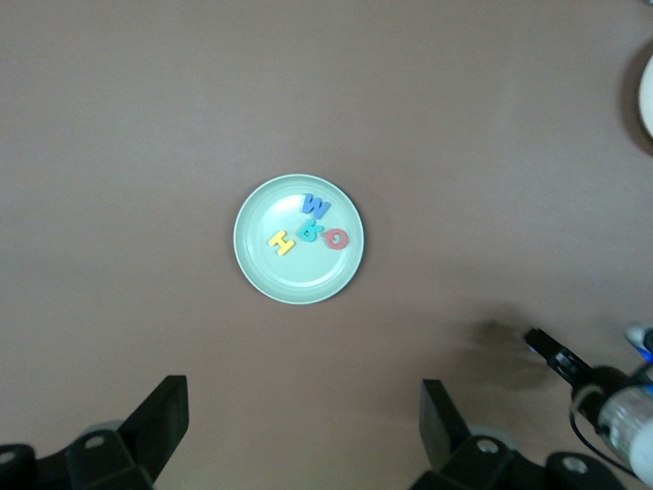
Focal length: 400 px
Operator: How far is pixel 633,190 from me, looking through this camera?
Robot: The depth is 60.2cm.
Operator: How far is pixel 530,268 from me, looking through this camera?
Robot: The depth is 62.1cm.
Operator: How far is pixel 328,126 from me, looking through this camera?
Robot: The depth is 60.7cm.
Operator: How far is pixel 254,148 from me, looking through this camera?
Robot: The depth is 61.5cm.
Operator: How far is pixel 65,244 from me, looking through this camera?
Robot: The depth is 64.4cm.
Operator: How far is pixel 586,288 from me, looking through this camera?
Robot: The depth is 62.1cm.
